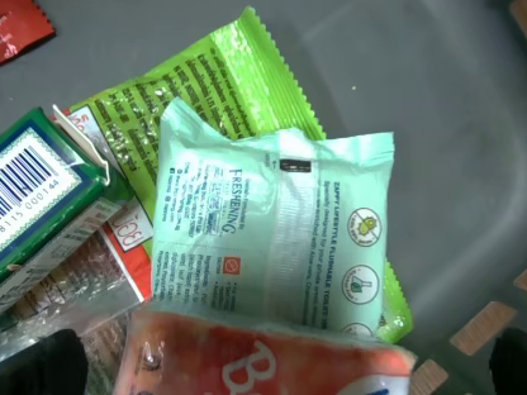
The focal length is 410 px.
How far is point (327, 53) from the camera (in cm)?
15.9
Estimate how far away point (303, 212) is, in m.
0.12
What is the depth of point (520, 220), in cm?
17.2
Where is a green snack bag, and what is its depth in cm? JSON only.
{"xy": [229, 76], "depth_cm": 14.7}
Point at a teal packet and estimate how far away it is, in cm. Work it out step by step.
Position in the image: (269, 244)
Opposite edges: (157, 199), (384, 236)
Span in pixels = sqrt((384 - 157)**2 + (236 - 199)**2) = 230 px
Actual span ~ 6.8 cm
Depth = focal length * actual span / span in pixels = 410 * 6.8 / 230 = 12.1 cm
